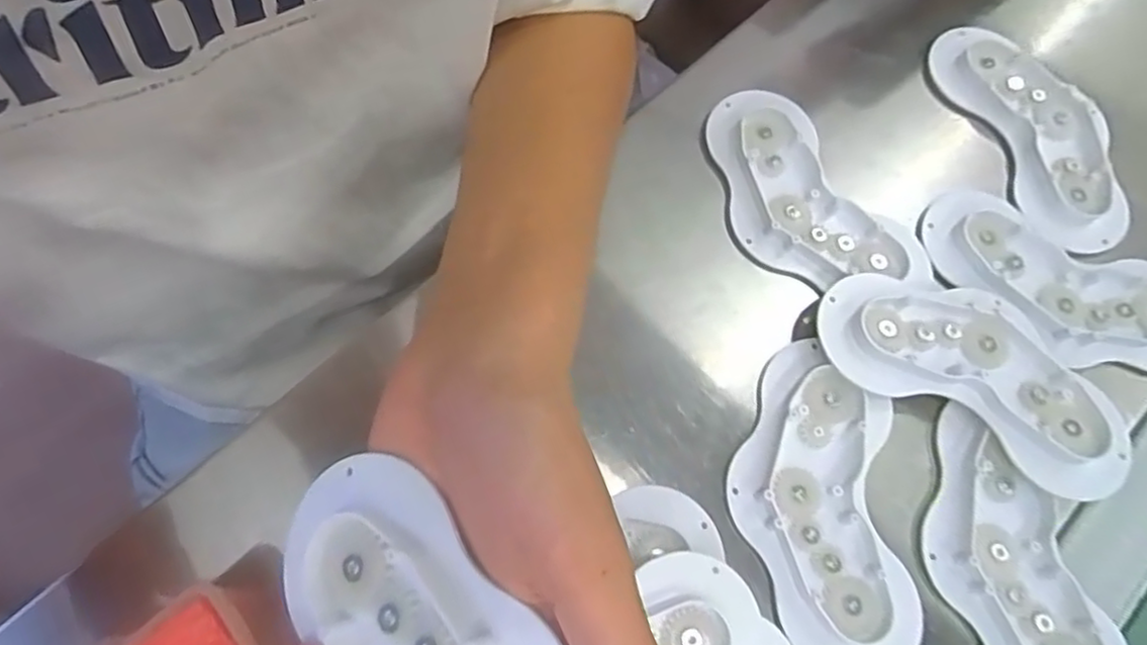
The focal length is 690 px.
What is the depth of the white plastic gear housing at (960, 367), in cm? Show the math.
Endpoints: (826, 290), (1130, 462)
Real size: about 17.1 cm
Apparent size = sqrt((1130 - 826)^2 + (462 - 290)^2) = 349 px
Distance = focal length * real size / apparent size = 690 * 17.1 / 349 = 33.8 cm
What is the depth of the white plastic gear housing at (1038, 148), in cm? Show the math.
Endpoints: (965, 26), (1116, 245)
Real size: about 15.3 cm
Apparent size = sqrt((1116 - 965)^2 + (245 - 26)^2) = 266 px
Distance = focal length * real size / apparent size = 690 * 15.3 / 266 = 39.7 cm
